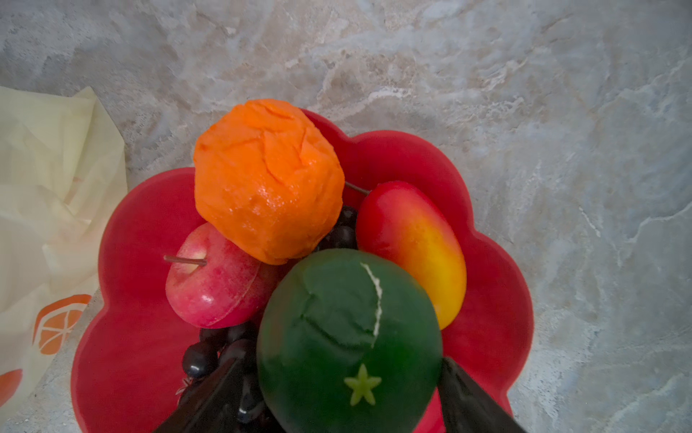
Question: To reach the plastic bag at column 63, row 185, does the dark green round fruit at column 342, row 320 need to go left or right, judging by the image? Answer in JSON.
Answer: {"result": "left"}

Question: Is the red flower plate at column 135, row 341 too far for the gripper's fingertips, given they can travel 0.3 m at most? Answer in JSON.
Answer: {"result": false}

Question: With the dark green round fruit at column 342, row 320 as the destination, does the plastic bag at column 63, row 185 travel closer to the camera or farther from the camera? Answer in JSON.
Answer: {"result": "closer"}

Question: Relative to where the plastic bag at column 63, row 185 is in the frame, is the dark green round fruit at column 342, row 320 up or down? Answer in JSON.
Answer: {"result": "down"}

